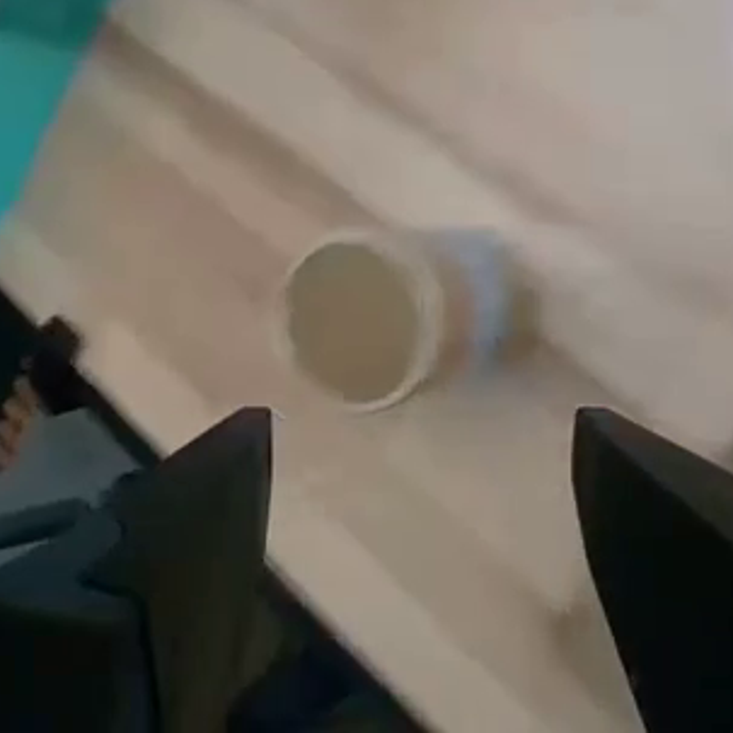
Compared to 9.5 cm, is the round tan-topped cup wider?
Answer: No.
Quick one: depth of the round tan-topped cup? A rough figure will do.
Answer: The depth of the round tan-topped cup is 24 cm.
